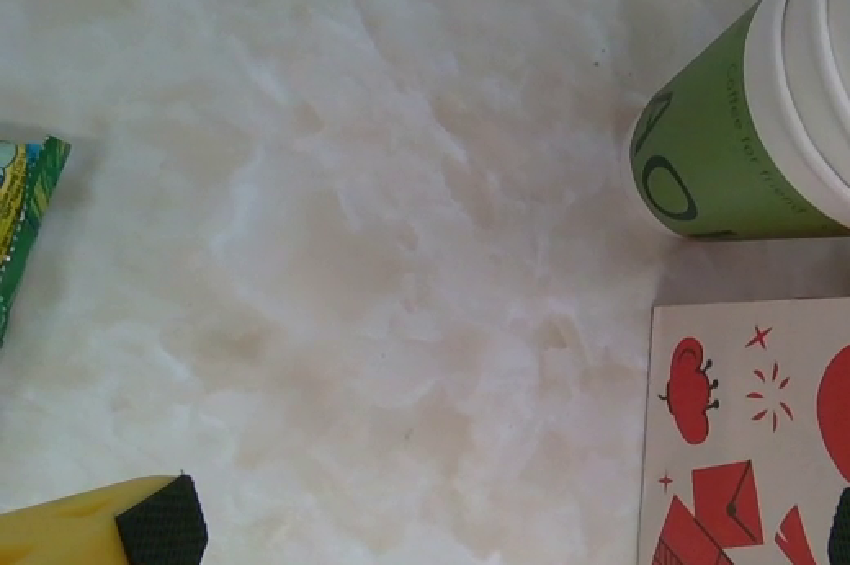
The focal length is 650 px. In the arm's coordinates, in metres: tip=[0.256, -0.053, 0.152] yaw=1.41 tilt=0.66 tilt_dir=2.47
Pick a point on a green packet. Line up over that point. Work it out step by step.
Green packet: pixel (25, 209)
Going straight down, the gripper lands at: (374, 418)
Gap right in the picture ≈ -0.102 m
Gap up in the picture ≈ 0.063 m
Picture right, in the arm's axes = (cos(yaw), sin(yaw)) = (cos(1.41), sin(1.41)) = (0.160, 0.987)
Picture up, in the arm's axes = (-sin(yaw), cos(yaw)) = (-0.987, 0.160)
Move = gap right × picture right + gap up × picture up = -0.102 × (0.160, 0.987) + 0.063 × (-0.987, 0.160) = (-0.079, -0.091) m
Goal = tip + move = (0.256, -0.053) + (-0.079, -0.091) = (0.177, -0.144) m
Length of the move = √((-0.079)² + (-0.091)²) = 0.121 m
Lined up before moving (within 0.02 m)? 0.121 ≥ 0.02, so no
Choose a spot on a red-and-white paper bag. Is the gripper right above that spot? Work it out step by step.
Red-and-white paper bag: pixel (769, 438)
Going straight down, the gripper lands at: (374, 418)
Gap right in the picture ≈ 0.105 m
Gap up in the picture ≈ -0.001 m
Picture right, in the arm's axes = (cos(yaw), sin(yaw)) = (cos(1.41), sin(1.41)) = (0.160, 0.987)
Picture up, in the arm's axes = (-sin(yaw), cos(yaw)) = (-0.987, 0.160)
Move = gap right × picture right + gap up × picture up = 0.105 × (0.160, 0.987) + (-0.001) × (-0.987, 0.160) = (0.018, 0.103) m
Goal = tip + move = (0.256, -0.053) + (0.018, 0.103) = (0.274, 0.050) m
Length of the move = √(0.018² + 0.103²) = 0.105 m
Lined up (within 0.02 m)? 0.105 ≥ 0.02, so no
